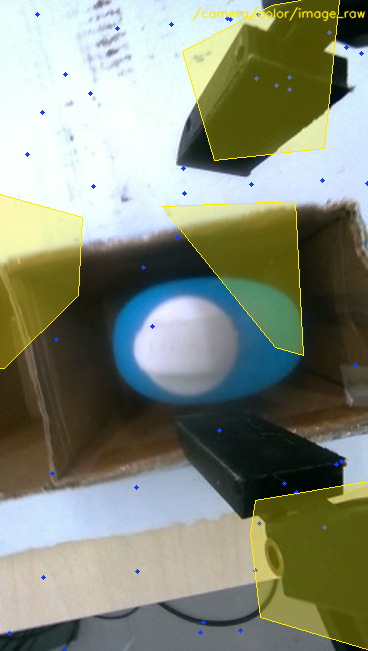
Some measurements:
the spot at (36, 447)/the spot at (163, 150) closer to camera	The spot at (36, 447).
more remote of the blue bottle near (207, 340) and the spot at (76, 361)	The spot at (76, 361).
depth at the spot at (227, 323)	11.0 centimeters.
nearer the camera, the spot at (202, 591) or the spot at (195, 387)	The spot at (195, 387).
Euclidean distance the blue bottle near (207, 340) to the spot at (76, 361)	10.8 centimeters.
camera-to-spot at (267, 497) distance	6.7 centimeters.
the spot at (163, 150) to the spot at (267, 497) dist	30.5 centimeters.
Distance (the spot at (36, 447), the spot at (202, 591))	25.0 centimeters.
